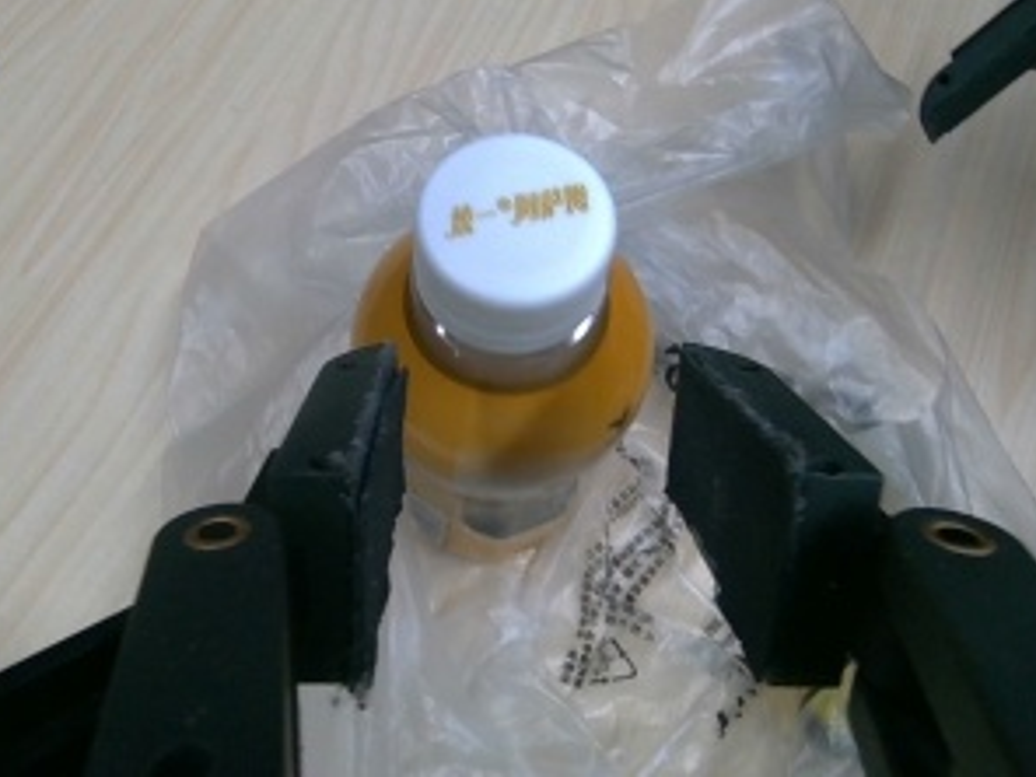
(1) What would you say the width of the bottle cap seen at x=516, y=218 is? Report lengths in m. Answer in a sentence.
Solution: The width across the bottle cap seen at x=516, y=218 works out to 0.029 m.
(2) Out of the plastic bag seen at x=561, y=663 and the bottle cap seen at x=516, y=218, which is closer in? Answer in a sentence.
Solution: Depth-wise, of the plastic bag seen at x=561, y=663 and the bottle cap seen at x=516, y=218, the nearer is the bottle cap.
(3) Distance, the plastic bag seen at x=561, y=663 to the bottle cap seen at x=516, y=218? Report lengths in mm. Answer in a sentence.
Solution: A straight line from the plastic bag seen at x=561, y=663 to the bottle cap seen at x=516, y=218 would be 173 mm long.
